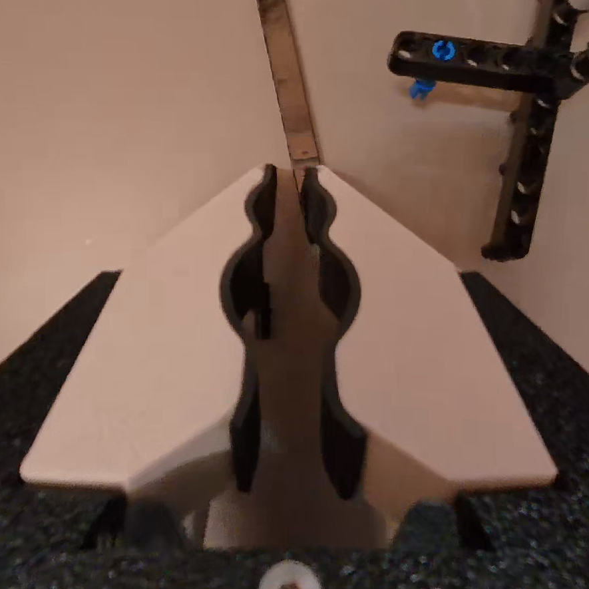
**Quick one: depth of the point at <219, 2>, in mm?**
150

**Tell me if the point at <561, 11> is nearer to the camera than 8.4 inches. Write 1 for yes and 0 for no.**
1

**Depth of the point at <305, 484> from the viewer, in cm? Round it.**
17

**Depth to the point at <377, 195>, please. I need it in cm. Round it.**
16

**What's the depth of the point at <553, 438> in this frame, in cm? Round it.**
7

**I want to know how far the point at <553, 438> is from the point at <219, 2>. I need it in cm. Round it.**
14

